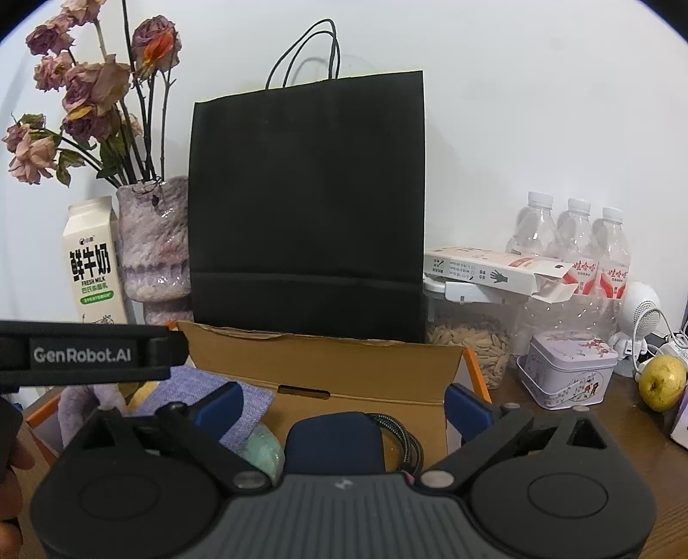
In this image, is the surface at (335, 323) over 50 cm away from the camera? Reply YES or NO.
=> NO
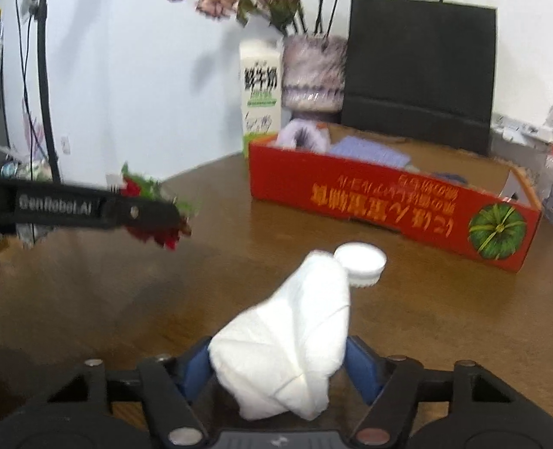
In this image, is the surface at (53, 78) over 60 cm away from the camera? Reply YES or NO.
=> YES
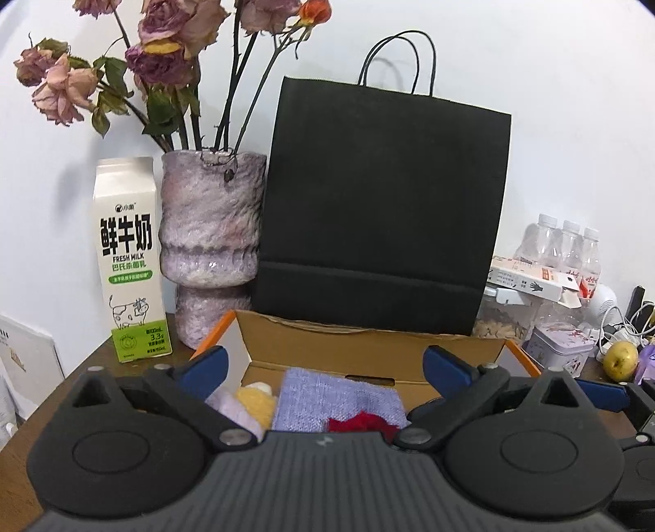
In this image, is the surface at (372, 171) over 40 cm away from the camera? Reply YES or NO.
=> NO
